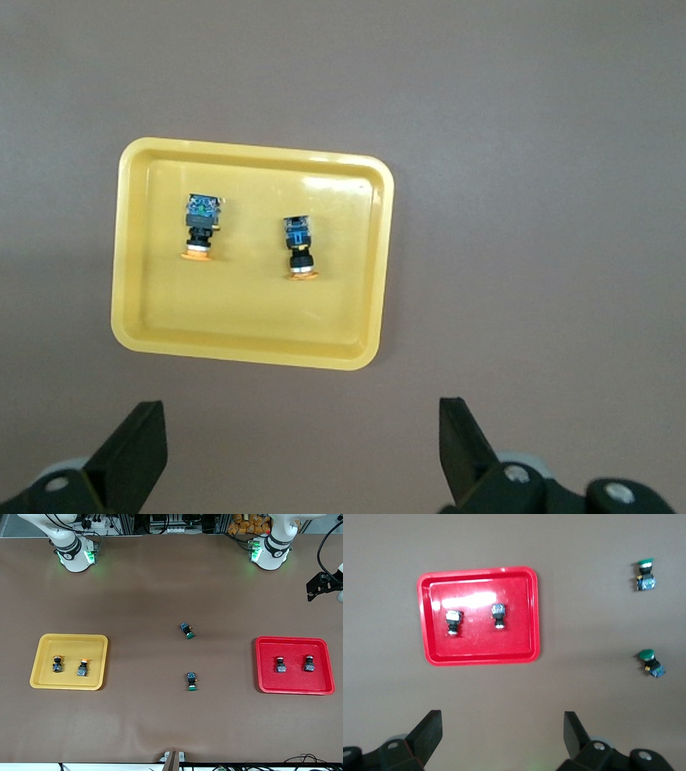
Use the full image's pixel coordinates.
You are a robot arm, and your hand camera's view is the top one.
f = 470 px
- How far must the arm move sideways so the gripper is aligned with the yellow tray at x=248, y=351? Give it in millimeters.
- Best guess: 91 millimeters to the left.
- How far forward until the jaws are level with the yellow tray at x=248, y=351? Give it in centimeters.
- Estimated 40.3 centimeters.
